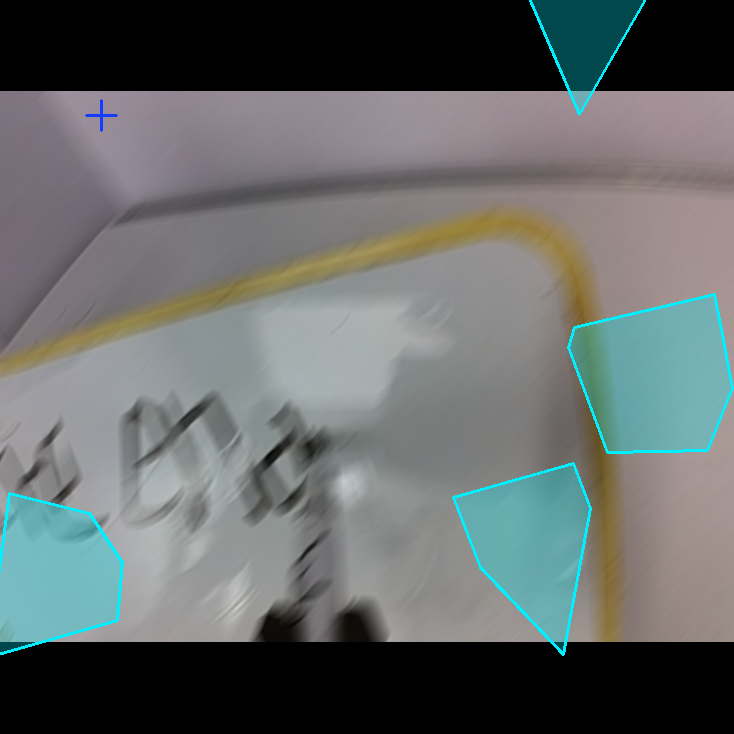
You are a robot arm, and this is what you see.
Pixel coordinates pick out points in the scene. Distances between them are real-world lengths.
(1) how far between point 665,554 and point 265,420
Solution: Close to 8.2 inches.
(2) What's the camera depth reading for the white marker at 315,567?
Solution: It's about 3.8 inches away.
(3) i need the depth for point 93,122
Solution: I'd say 25.0 inches.
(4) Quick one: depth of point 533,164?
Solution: 19.2 inches.
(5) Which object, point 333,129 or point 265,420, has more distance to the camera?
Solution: Point 333,129.
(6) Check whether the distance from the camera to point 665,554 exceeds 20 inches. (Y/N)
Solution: N
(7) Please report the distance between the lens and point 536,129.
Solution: The depth is 17.9 inches.
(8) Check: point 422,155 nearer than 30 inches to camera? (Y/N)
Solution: Y
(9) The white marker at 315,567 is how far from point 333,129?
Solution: Estimated: 21.1 inches.
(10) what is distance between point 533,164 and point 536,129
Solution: Estimated: 1.6 inches.
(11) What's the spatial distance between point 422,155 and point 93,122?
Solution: That's roughly 19.4 inches.
